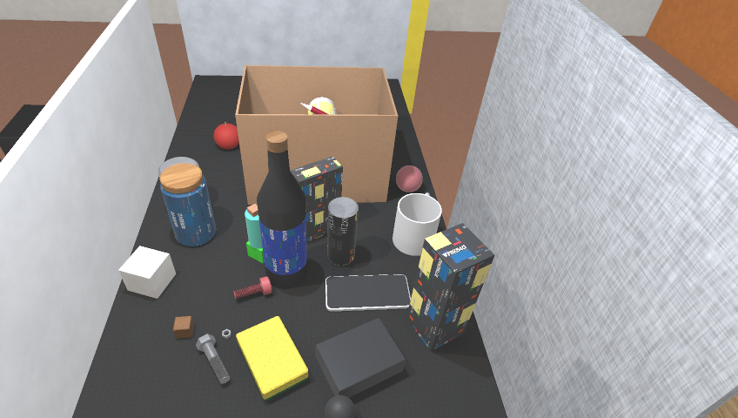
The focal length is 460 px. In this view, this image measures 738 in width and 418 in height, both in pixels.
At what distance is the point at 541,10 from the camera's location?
3.793 ft

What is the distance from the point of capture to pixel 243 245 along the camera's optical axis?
0.889 metres

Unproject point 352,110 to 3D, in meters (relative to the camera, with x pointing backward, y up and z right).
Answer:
(-1.069, 0.232, -0.040)

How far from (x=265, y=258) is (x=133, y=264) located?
0.218 meters

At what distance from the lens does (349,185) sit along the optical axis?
0.968 metres

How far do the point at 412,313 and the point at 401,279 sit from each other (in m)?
0.093

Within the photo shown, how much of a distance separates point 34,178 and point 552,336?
3.700 ft

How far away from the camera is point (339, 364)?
682 mm

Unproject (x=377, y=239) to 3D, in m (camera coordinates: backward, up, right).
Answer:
(-0.927, -0.063, 0.017)

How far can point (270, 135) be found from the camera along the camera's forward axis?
0.646 metres

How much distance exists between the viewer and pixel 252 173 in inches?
36.18

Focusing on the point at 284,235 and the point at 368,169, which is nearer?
the point at 284,235

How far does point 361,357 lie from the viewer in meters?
0.693

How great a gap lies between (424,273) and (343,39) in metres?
0.901

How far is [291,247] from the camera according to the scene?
0.751m

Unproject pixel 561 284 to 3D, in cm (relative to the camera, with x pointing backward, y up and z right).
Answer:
(-108.7, -18.0, 46.0)

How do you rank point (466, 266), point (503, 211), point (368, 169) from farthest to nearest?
1. point (503, 211)
2. point (368, 169)
3. point (466, 266)

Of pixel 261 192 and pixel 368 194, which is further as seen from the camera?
pixel 368 194

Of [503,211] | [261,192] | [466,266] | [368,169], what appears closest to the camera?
[466,266]

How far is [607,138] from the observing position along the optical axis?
2.986 feet

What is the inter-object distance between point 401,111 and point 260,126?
0.557 m

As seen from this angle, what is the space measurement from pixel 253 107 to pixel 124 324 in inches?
20.79

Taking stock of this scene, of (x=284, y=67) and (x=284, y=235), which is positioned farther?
(x=284, y=67)
